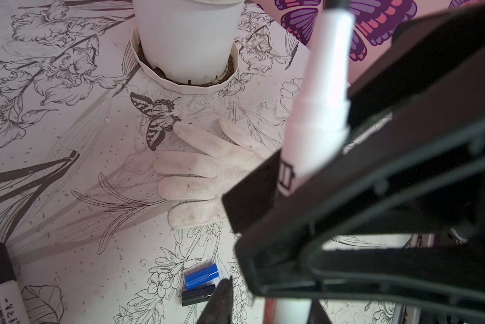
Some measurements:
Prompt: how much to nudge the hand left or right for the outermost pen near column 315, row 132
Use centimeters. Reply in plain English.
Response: Measured left/right from the fingertips, the outermost pen near column 315, row 132 sits 1.1 centimeters right.

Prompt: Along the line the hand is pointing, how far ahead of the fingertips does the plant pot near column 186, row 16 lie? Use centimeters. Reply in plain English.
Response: The approach depth from the fingertips to the plant pot near column 186, row 16 is about 22.8 centimeters.

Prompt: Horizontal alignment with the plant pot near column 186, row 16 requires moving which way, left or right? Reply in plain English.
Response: To line up with the plant pot near column 186, row 16, the gripper must shift left.

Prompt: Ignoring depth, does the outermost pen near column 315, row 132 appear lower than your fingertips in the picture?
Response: No.

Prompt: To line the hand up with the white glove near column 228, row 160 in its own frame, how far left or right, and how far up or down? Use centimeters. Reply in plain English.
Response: To center the white glove near column 228, row 160 on the tool axis, the gripper moves 5.1 centimeters left and 4.5 centimeters down.

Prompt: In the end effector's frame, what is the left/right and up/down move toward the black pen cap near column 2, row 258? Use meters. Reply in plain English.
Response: Aligning the claw with the black pen cap near column 2, row 258 in the gripper's frame takes 0.227 meters left and 0.065 meters down.

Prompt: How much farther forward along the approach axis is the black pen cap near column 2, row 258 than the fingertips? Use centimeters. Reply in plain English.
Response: Only counting the approach direction, the black pen cap near column 2, row 258 is forward of the fingertip plane by 7.5 centimeters.

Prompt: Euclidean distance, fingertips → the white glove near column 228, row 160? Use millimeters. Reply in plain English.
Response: The distance from the fingertips to the white glove near column 228, row 160 is 226 millimeters.

